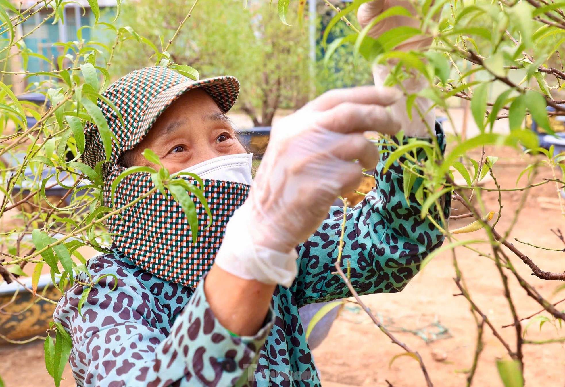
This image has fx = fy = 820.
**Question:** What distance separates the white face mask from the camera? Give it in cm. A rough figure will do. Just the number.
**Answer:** 106

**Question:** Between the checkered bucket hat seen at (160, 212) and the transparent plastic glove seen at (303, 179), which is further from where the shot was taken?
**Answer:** checkered bucket hat

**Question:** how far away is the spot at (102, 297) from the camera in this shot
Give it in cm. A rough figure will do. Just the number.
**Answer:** 96

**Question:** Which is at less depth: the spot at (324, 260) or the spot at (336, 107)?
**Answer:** spot at (336, 107)

